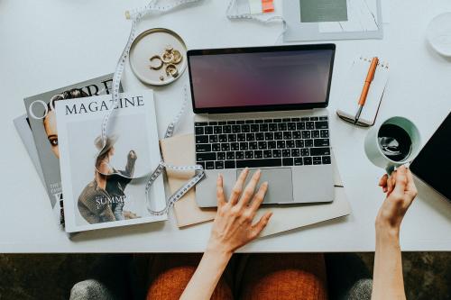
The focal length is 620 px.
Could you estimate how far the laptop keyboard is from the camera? 1.28 m
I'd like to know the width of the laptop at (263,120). 0.29 m
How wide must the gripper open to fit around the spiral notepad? 0.09 m
